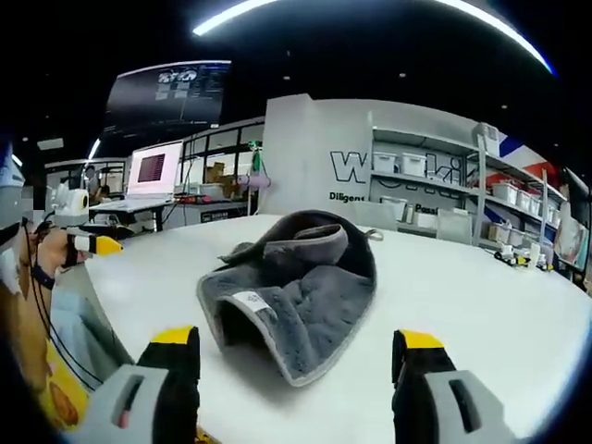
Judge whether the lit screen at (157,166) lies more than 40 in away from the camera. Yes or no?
No

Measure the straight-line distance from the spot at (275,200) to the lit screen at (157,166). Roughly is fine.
I'd say 245 cm.

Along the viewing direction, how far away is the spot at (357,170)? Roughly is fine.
Around 263 cm.

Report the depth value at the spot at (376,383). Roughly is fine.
14 cm from the camera.

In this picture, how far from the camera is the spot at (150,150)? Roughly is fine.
Close to 62 cm.

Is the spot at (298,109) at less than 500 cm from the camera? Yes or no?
Yes

